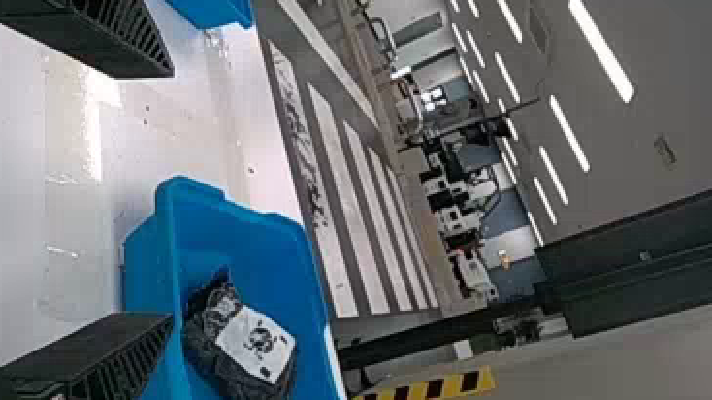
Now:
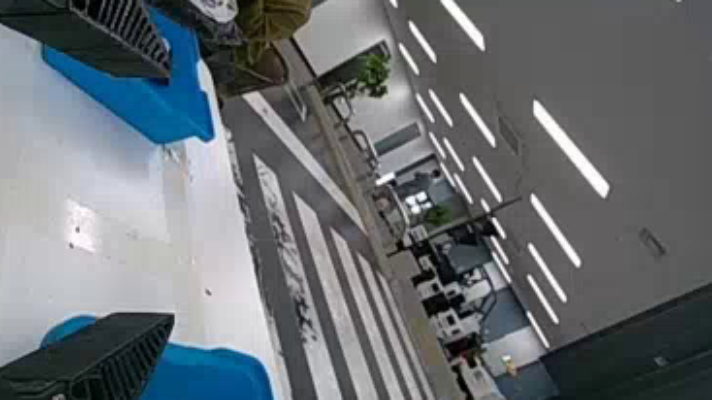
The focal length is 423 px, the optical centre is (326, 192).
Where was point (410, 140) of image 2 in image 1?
[431, 32]
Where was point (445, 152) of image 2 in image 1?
[466, 46]
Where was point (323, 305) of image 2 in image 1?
[333, 195]
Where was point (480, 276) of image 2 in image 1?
[487, 176]
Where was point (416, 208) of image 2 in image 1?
[430, 105]
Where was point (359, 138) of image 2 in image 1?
[377, 27]
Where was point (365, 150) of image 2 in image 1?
[383, 40]
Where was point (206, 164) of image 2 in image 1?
[245, 51]
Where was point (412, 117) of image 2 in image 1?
[435, 5]
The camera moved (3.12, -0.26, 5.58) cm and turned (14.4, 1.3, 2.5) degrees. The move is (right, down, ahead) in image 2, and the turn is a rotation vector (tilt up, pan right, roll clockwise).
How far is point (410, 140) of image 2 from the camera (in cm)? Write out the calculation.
Match in image 1: (431, 32)
Lens distortion: small
Corrected for the turn = (431, 32) rotated by (-14.4, -1.3, -2.5) degrees = (410, 142)
Shift in y = 142 - 140 = 2 px, too small to triangulate
Depth ≈ 773.0 cm
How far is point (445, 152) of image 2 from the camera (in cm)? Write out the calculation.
Match in image 1: (466, 46)
Lens distortion: small
Corrected for the turn = (466, 46) rotated by (-14.4, -1.3, -2.5) degrees = (444, 153)
Shift in x = 444 - 445 = -1 px, too small to triangulate
Depth ≈ 766.4 cm
